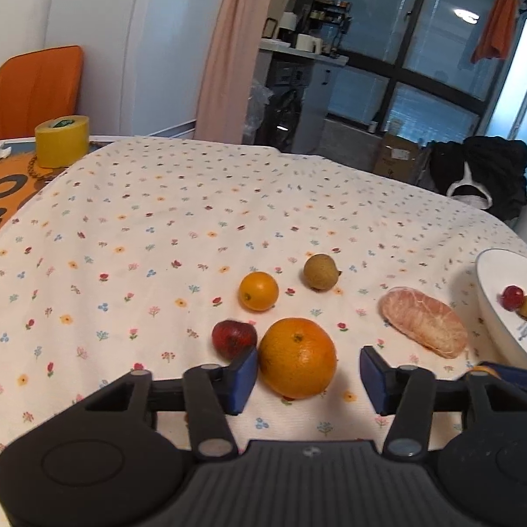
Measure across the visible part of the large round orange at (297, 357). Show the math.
Actual span ≈ 4.2 cm
Edges: (297, 318), (297, 398)
Apparent span = 398 − 318 = 80 px
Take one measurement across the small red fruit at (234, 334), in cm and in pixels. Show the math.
Actual span ≈ 2.4 cm
Edges: (214, 347), (252, 325)
Apparent span = √((252 − 214)² + (347 − 325)²) = 44 px
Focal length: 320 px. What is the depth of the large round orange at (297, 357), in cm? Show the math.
Distance = focal length × actual span ÷ apparent span = 320 × 4.2 ÷ 80 = 16.8 cm
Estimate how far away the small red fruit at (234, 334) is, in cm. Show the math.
Distance = focal length × actual span ÷ apparent span = 320 × 2.4 ÷ 44 = 17.5 cm
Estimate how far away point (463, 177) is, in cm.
107.9
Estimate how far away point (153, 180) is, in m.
0.312
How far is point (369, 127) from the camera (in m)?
2.528
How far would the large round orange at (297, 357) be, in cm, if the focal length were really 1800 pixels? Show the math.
Distance = focal length × actual span ÷ apparent span = 1800 × 4.2 ÷ 80 = 94.5 cm
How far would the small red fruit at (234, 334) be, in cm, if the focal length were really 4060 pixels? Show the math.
Distance = focal length × actual span ÷ apparent span = 4060 × 2.4 ÷ 44 = 221.5 cm
